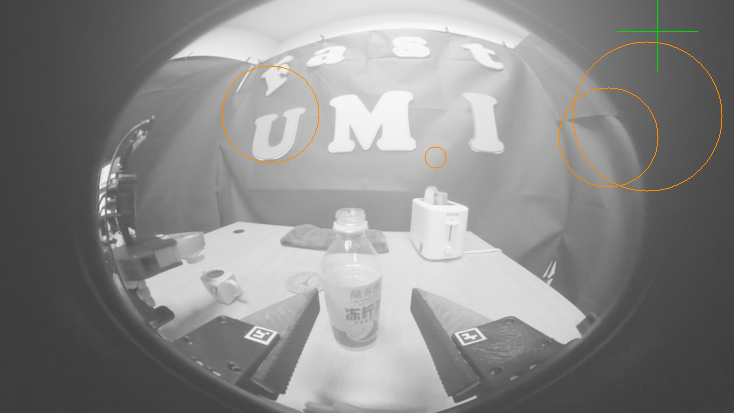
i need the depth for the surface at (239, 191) 33.5in
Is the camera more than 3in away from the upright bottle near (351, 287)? yes
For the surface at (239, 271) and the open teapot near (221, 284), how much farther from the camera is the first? 5.6in
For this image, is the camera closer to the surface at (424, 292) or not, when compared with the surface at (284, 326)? no
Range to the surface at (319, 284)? 13.4in
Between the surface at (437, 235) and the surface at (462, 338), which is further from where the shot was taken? the surface at (437, 235)
